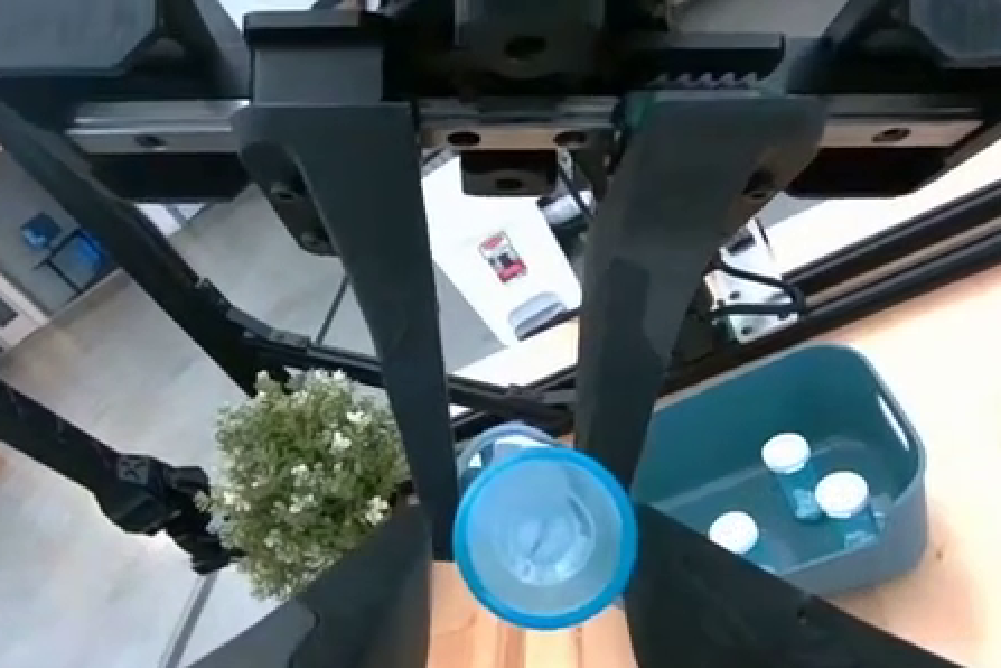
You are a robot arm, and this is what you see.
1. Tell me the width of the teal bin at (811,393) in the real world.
Roughly 16.4 centimetres.
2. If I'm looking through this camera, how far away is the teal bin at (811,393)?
Roughly 48.2 centimetres.
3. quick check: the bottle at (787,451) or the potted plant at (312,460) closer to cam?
The bottle.
